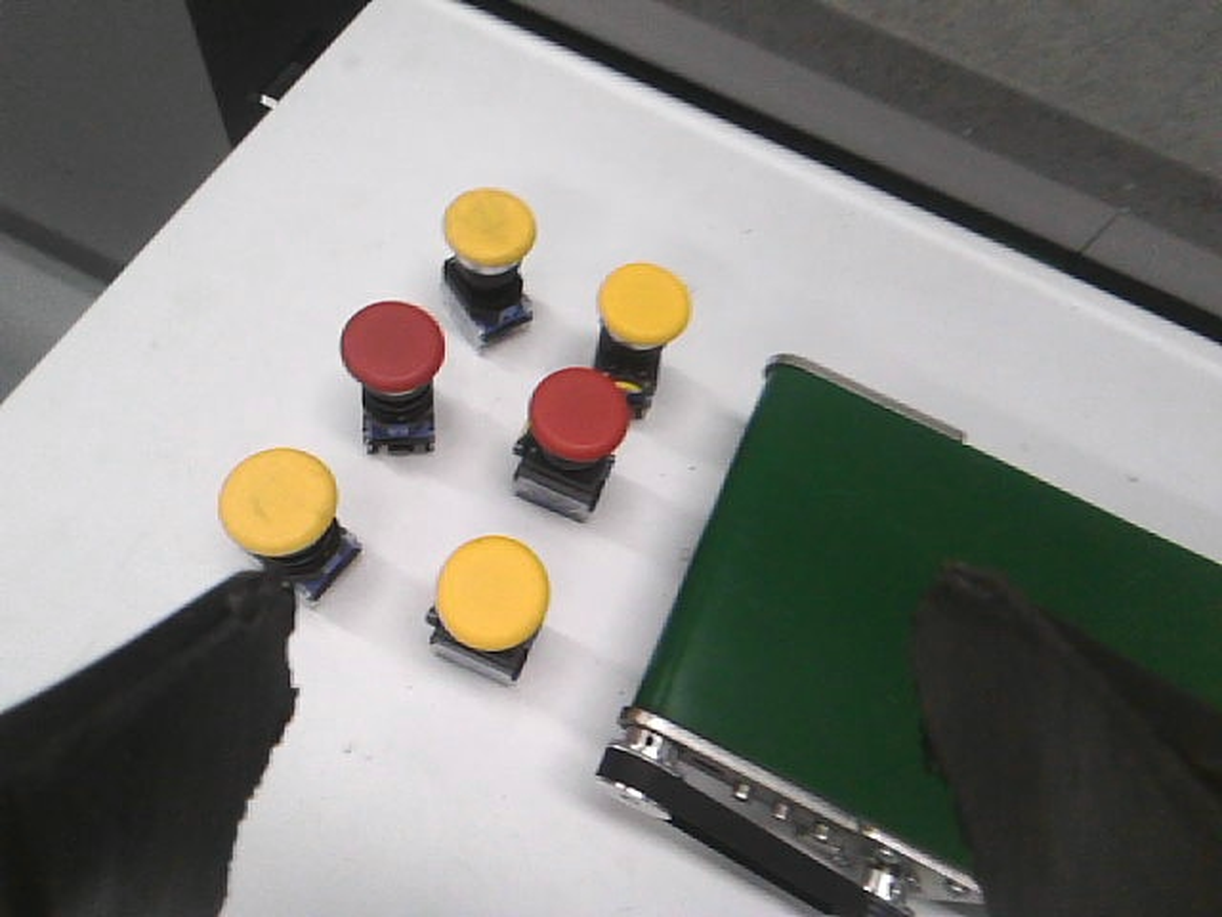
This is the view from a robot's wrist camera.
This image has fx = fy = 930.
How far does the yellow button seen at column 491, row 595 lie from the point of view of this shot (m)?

0.314

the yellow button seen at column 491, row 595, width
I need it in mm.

38

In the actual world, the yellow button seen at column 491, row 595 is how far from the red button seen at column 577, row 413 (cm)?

7.5

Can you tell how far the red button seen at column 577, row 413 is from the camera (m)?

0.349

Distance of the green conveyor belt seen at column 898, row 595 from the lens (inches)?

13.5

